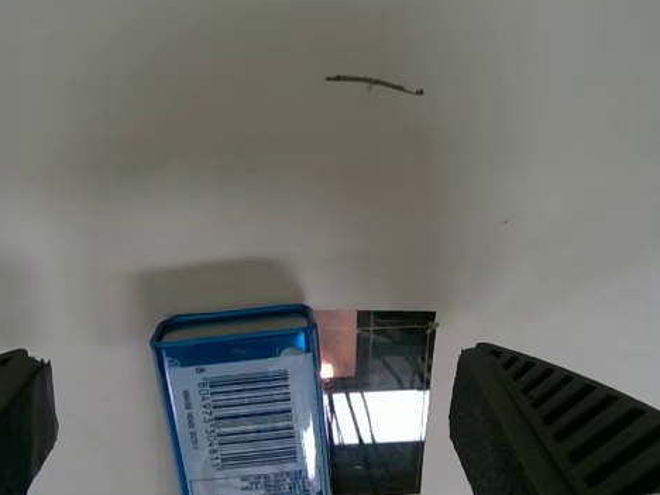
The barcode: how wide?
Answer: 0.7 inches
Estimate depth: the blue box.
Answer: 4.9 inches
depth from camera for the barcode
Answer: 5.0 inches
